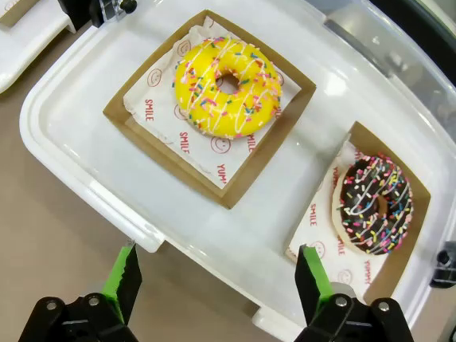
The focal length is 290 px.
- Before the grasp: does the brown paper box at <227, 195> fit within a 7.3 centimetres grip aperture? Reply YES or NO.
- NO
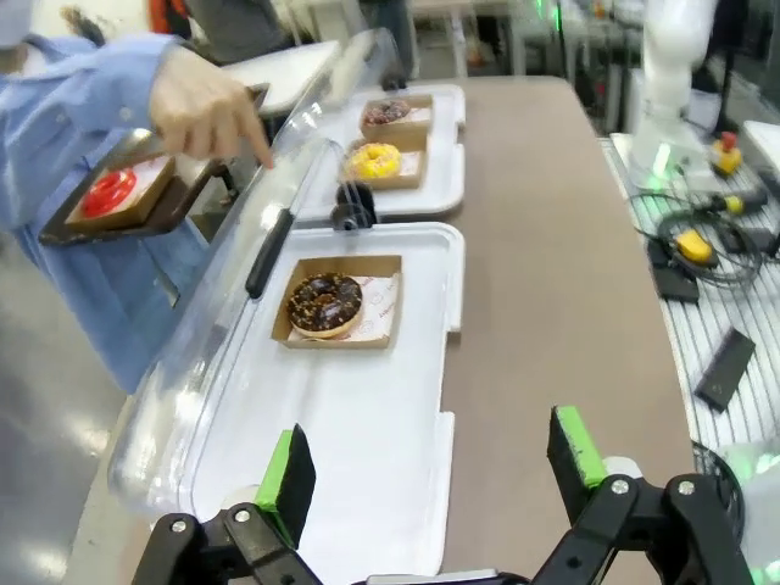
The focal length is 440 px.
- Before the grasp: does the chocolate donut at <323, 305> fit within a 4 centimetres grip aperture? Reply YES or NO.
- NO
